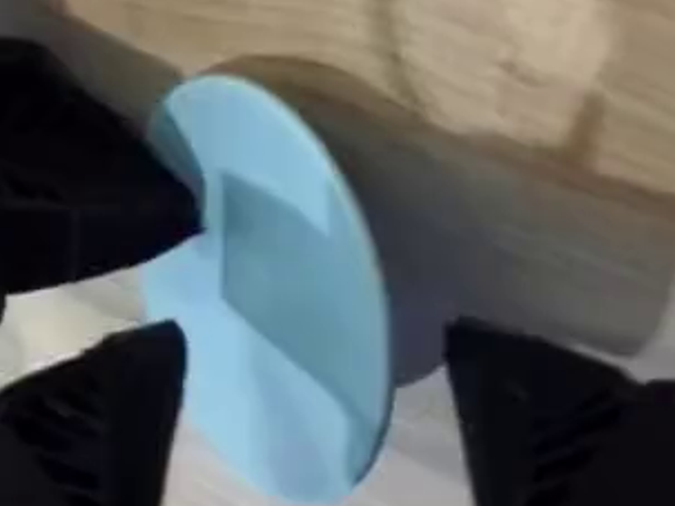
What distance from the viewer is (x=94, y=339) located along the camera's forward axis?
306 mm

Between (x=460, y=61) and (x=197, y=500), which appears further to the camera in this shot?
(x=197, y=500)

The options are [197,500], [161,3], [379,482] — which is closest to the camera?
[161,3]

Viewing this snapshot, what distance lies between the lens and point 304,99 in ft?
0.676

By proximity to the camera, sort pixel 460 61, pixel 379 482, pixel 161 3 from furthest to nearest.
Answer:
pixel 379 482, pixel 161 3, pixel 460 61

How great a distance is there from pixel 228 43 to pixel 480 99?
66 mm

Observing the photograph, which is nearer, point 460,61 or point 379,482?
point 460,61

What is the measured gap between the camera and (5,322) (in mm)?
331

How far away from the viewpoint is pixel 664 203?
0.589 ft

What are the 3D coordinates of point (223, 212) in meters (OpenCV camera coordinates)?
(-0.031, -0.011, 0.218)

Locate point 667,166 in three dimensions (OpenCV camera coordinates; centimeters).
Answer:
(6.9, -1.8, 17.5)

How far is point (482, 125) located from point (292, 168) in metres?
0.044

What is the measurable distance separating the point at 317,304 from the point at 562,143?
0.067 meters

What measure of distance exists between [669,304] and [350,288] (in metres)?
0.075

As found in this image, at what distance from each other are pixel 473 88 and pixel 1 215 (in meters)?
0.109

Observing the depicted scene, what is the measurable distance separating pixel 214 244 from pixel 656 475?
0.446ft

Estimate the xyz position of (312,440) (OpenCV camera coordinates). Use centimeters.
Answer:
(-0.7, 4.9, 21.1)

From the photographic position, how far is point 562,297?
204mm

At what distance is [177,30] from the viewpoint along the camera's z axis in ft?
0.695

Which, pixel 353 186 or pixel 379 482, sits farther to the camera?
pixel 379 482

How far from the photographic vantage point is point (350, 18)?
18.9 centimetres

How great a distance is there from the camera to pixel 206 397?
0.832 ft

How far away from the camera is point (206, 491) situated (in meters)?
0.332
